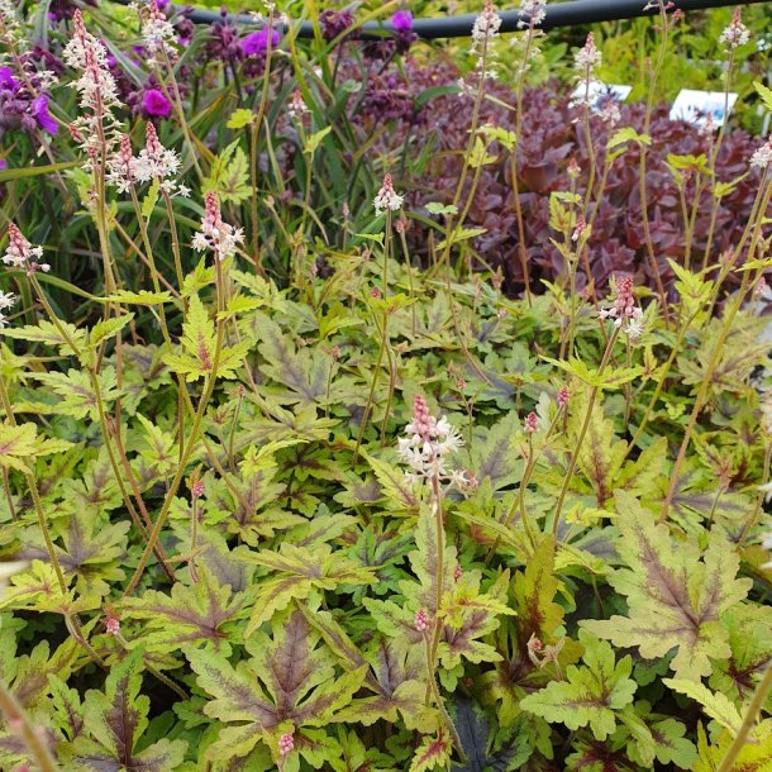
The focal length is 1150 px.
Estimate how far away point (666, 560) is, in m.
0.792
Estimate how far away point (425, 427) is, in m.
0.612
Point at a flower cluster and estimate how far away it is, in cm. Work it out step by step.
Pixel: (429, 446)
Edges: (414, 400), (460, 486)
Size in pixels = sqrt((460 - 414)**2 + (486 - 400)**2) = 98 px
True size ~ 5.3 cm
Distance = focal length * true size / size in pixels = 1150 * 5.3 / 98 = 62.2 cm
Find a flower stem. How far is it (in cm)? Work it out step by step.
Pixel: (582, 434)
Edges: (552, 533), (615, 328)
Size in pixels = sqrt((615 - 552)**2 + (533 - 328)**2) = 214 px
True size ~ 15.0 cm
Distance = focal length * true size / size in pixels = 1150 * 15.0 / 214 = 80.6 cm
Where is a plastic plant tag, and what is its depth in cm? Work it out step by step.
Pixel: (703, 106)
Edges: (671, 109), (733, 104)
Size in pixels = sqrt((733 - 671)**2 + (109 - 104)**2) = 62 px
True size ~ 9.2 cm
Distance = focal length * true size / size in pixels = 1150 * 9.2 / 62 = 170.6 cm
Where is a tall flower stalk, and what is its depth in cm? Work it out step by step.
Pixel: (439, 479)
Edges: (419, 395), (460, 749)
Size in pixels = sqrt((460 - 419)**2 + (749 - 395)**2) = 356 px
True size ~ 19.5 cm
Distance = focal length * true size / size in pixels = 1150 * 19.5 / 356 = 63.0 cm
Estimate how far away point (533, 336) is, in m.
1.187
